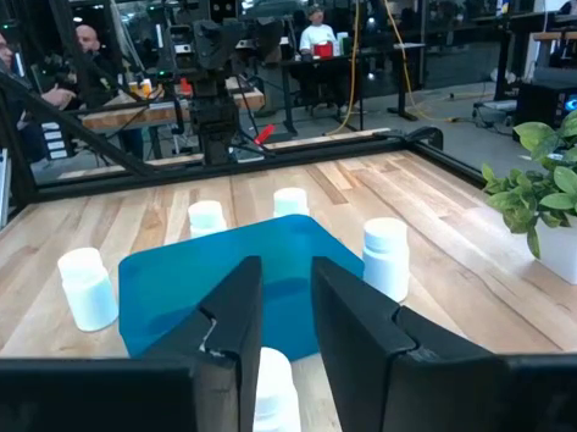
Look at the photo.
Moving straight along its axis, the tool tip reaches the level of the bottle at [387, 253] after 0.209 metres.
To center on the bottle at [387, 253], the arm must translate right.
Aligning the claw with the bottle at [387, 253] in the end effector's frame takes 0.101 metres right and 0.097 metres down.
